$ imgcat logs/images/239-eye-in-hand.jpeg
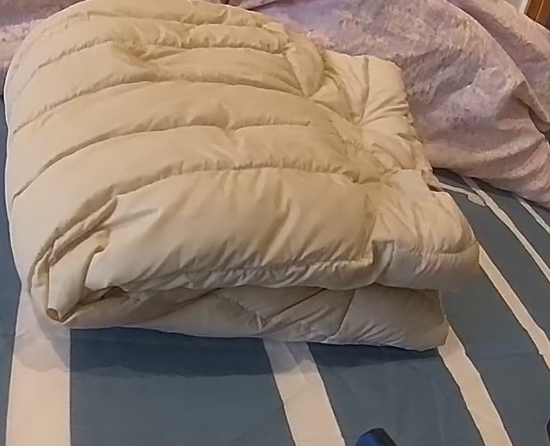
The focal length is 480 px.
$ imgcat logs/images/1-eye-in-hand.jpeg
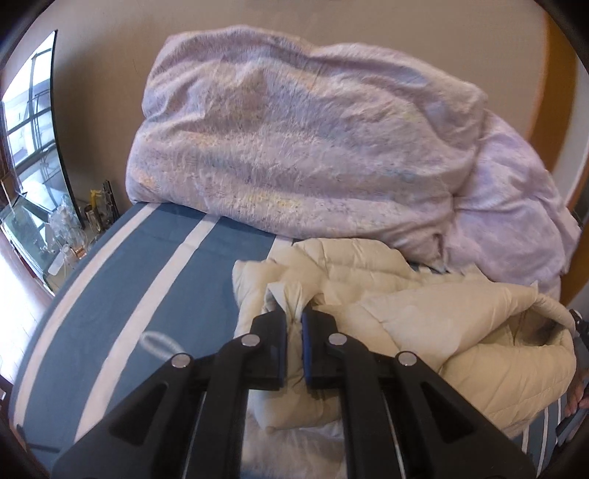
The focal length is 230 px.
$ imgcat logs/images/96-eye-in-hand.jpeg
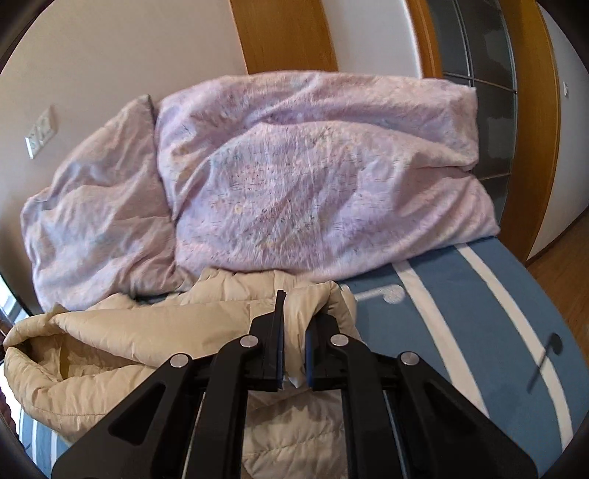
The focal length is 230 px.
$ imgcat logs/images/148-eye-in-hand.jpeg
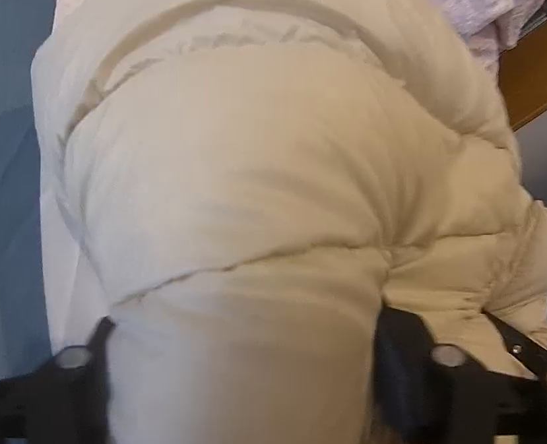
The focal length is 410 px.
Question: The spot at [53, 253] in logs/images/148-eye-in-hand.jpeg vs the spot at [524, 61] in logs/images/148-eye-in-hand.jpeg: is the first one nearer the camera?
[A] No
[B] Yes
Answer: [B] Yes

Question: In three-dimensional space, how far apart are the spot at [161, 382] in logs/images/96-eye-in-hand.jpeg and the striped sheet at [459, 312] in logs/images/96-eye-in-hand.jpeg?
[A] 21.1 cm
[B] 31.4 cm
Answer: [B] 31.4 cm

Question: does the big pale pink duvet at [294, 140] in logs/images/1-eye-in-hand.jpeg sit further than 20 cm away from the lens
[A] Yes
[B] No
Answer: [A] Yes

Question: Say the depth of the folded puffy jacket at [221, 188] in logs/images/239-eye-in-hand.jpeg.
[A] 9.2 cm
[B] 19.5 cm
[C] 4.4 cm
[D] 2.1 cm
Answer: [B] 19.5 cm

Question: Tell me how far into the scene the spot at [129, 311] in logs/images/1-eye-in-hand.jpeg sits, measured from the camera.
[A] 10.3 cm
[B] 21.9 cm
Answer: [B] 21.9 cm

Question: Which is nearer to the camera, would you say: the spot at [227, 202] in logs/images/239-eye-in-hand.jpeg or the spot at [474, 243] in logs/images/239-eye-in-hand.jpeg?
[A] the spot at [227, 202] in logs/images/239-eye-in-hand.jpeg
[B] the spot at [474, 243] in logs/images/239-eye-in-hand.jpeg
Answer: [A] the spot at [227, 202] in logs/images/239-eye-in-hand.jpeg

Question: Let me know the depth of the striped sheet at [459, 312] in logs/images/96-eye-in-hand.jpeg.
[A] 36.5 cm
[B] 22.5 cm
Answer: [B] 22.5 cm

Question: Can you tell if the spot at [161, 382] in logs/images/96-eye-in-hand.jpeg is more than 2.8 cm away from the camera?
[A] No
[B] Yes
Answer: [B] Yes

